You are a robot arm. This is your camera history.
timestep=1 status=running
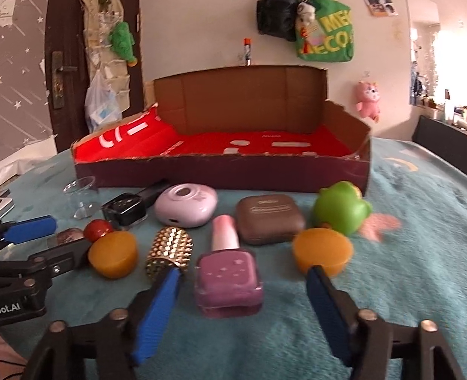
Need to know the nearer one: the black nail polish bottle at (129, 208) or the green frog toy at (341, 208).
green frog toy
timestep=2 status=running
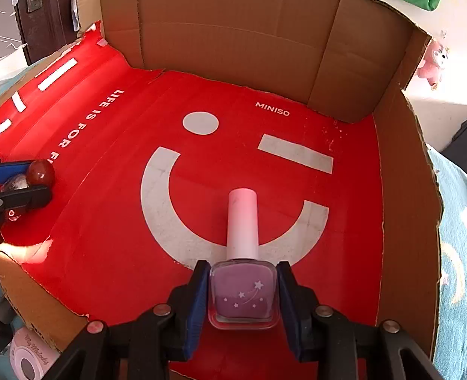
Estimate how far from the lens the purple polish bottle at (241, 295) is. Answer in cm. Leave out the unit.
10
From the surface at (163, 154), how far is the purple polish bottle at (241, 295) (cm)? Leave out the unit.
12
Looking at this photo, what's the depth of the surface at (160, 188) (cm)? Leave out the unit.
15
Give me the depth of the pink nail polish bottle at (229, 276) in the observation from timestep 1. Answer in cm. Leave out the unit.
11
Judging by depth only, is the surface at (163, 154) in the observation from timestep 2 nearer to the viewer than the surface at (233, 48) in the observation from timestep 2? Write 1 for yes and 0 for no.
1
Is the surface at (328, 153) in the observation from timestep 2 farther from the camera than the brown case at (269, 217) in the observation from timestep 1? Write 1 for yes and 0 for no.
1
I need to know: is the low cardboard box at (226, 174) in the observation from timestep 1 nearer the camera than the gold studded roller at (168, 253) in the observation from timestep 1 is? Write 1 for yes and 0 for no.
0
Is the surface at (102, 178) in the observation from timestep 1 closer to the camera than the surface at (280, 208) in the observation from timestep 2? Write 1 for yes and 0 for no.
0
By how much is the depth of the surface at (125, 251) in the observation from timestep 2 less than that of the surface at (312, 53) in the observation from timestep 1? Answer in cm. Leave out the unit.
87
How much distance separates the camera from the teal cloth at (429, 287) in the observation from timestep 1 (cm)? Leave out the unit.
10
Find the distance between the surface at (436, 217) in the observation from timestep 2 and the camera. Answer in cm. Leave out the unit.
7
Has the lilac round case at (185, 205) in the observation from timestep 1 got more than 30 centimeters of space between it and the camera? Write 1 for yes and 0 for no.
0
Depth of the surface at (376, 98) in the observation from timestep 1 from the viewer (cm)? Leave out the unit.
107
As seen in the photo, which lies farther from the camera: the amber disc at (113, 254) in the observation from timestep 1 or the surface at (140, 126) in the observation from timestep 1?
surface at (140, 126) in the observation from timestep 1
